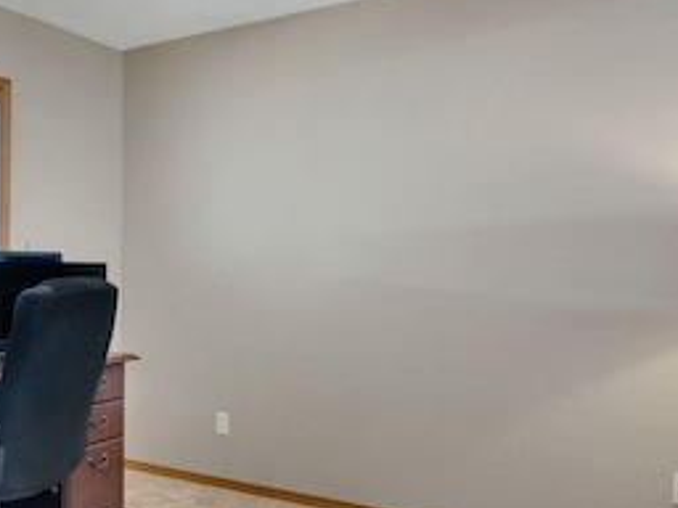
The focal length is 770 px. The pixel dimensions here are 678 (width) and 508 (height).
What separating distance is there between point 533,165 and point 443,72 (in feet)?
1.95

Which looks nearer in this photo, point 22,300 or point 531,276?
point 22,300

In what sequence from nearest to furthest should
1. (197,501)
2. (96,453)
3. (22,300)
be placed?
(22,300) → (96,453) → (197,501)

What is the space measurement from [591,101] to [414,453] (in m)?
1.71

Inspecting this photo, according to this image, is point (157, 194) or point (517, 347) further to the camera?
point (157, 194)

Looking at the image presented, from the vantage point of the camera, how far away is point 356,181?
3.89m

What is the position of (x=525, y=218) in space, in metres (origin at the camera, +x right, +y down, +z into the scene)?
(0.75, -0.15, 3.55)

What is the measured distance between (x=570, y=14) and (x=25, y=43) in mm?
2561

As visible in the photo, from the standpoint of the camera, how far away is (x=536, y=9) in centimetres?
355

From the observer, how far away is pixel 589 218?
3.44 metres

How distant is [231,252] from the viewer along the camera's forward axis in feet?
13.7

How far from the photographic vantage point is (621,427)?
337cm

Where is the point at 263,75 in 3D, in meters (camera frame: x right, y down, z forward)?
(-0.43, -0.95, 4.12)

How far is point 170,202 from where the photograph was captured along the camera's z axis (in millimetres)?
4325

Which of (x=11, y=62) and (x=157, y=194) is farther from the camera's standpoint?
(x=157, y=194)

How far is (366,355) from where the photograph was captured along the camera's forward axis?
3832 mm

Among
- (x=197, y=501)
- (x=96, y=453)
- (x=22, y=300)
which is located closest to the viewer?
(x=22, y=300)

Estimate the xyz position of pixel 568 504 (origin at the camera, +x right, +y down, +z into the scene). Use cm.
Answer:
(89, 104, 344)

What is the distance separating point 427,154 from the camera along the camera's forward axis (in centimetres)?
374

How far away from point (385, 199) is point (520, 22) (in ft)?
3.11

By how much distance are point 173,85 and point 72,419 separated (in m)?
2.40

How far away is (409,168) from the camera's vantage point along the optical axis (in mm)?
3778

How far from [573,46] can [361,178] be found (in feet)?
3.45
